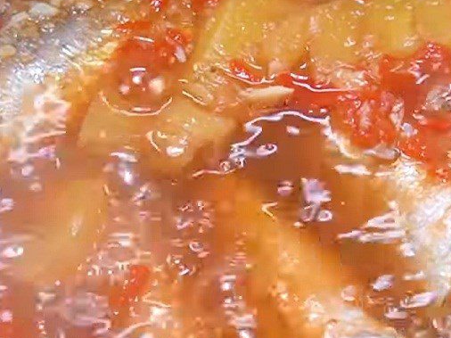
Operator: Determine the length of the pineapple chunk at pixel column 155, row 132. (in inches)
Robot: 2.3 inches.
